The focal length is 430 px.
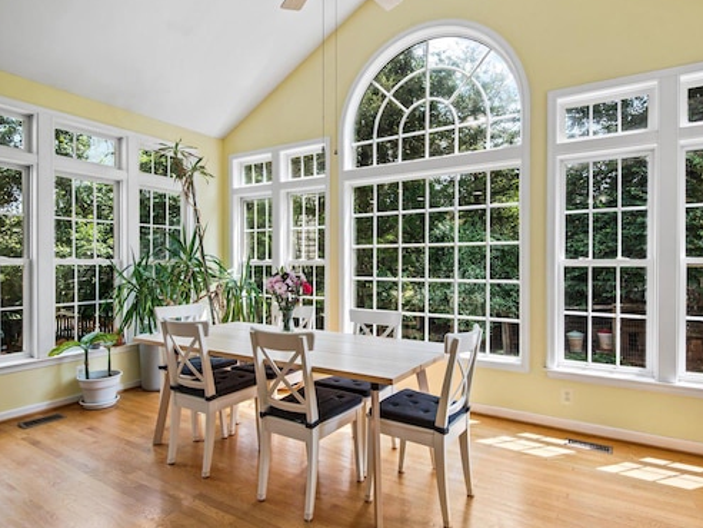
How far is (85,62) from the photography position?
13.1 feet

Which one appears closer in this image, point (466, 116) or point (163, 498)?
point (163, 498)

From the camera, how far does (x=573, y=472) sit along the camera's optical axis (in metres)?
2.77

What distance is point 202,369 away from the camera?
2.96 meters

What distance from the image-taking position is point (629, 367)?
3.32 meters

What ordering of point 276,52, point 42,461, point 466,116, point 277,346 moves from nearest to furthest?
point 277,346, point 42,461, point 466,116, point 276,52

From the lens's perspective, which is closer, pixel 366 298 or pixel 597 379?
pixel 597 379

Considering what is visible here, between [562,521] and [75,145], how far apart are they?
4.98 metres

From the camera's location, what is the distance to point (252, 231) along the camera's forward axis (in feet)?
18.3

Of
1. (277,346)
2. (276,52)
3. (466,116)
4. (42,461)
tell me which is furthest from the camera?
(276,52)

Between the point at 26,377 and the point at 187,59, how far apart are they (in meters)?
3.33

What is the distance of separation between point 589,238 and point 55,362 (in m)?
4.85

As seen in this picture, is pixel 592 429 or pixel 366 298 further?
pixel 366 298

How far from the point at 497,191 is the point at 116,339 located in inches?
150

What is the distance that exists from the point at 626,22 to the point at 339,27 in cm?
277

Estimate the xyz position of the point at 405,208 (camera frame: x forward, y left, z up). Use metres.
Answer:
(4.33, -0.54, 0.56)

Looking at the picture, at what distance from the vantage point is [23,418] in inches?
152

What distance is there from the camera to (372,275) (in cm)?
455

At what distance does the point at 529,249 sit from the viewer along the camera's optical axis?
3573mm

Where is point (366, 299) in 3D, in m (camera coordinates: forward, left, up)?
(4.60, -0.16, -0.38)

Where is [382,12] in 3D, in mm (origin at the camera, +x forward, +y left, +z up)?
(4389, -316, 2554)

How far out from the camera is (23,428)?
363 cm

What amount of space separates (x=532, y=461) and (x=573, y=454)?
1.16 feet
